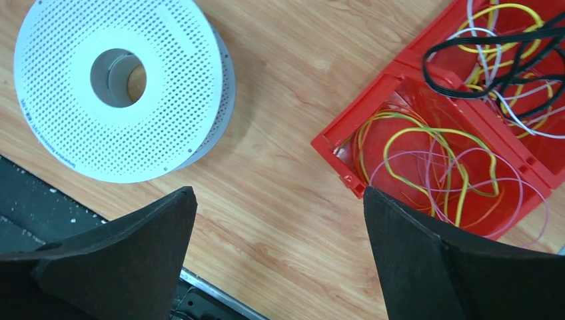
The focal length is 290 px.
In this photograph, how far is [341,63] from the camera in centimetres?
32.1

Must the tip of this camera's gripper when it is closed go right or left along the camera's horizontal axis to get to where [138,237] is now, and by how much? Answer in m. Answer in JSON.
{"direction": "left", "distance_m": 0.038}

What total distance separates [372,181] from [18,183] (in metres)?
0.426

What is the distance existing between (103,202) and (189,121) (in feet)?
0.586

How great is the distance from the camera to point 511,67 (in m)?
0.261

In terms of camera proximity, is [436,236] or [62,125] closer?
[436,236]

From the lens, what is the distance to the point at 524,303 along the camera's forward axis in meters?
0.054

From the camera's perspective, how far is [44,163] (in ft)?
1.131

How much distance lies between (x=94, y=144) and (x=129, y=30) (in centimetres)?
11.2

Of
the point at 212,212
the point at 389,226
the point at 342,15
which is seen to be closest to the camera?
the point at 389,226

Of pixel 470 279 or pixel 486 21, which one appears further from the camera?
pixel 486 21

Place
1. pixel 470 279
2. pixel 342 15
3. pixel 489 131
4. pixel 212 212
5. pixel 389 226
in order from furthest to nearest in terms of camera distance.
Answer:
pixel 212 212 → pixel 342 15 → pixel 489 131 → pixel 389 226 → pixel 470 279

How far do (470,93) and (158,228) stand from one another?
10.15 inches

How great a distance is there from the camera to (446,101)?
248 mm

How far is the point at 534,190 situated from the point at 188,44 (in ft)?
1.102

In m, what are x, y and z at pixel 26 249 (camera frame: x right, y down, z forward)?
(-0.314, 0.113, 0.351)

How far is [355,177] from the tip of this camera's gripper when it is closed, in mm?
129

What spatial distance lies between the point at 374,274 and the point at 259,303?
146mm

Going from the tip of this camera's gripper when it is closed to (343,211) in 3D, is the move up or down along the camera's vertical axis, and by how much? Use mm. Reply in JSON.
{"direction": "down", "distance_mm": 44}

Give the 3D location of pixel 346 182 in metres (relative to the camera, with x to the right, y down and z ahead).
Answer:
(0.061, 0.022, 0.260)

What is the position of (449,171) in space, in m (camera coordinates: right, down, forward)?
(0.184, 0.014, 0.307)

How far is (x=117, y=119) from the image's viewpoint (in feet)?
0.881

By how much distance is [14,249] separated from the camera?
0.351 meters

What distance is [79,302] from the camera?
0.210ft

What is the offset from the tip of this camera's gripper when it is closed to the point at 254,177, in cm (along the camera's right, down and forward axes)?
(-2.3, 0.4, 18.9)

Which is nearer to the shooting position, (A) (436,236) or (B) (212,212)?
(A) (436,236)

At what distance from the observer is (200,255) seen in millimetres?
351
